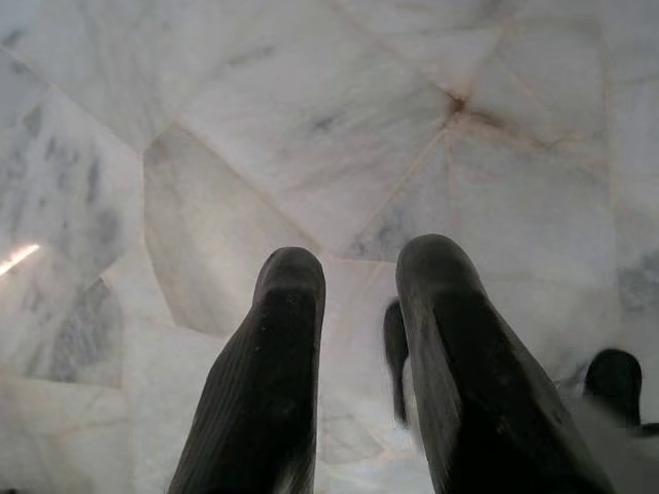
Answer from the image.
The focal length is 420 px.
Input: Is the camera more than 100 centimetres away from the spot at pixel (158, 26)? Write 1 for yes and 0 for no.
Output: 0
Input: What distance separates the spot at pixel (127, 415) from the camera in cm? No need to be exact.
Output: About 70 centimetres.
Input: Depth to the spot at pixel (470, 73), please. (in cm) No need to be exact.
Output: About 66 centimetres.
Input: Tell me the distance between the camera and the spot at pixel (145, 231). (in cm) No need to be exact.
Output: About 70 centimetres.
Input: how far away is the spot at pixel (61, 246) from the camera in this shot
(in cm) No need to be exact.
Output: About 72 centimetres.
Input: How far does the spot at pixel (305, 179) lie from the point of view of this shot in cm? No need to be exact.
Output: About 68 centimetres.
